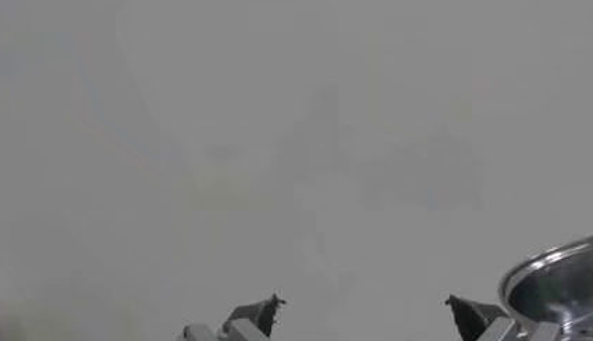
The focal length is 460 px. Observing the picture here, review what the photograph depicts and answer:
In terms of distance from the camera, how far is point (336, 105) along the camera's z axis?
1.974ft

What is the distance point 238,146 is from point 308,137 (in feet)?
0.302

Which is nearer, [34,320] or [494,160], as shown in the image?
[494,160]

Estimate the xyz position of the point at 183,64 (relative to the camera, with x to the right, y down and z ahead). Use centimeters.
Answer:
(-14.4, -13.5, 61.6)

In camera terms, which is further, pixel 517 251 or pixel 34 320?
pixel 34 320

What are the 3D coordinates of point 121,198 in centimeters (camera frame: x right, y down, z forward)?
(-23.0, 3.8, 63.0)

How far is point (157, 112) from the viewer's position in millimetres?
621

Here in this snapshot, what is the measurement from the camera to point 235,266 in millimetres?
622

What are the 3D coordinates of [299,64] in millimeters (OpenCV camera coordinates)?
(6, -135, 604)

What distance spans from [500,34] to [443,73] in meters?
0.088

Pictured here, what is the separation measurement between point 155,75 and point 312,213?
0.271 m

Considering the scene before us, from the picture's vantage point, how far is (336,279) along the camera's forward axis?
61.1 cm

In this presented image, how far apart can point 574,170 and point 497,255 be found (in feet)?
0.498

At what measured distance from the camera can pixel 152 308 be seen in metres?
0.633

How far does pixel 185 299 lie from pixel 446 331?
1.183ft

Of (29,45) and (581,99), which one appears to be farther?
(29,45)

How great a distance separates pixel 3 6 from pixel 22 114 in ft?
0.450

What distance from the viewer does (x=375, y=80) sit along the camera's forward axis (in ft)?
1.956

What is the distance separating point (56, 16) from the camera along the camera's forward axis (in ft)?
2.058

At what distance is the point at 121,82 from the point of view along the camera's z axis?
0.624 meters

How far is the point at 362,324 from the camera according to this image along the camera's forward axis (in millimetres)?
611
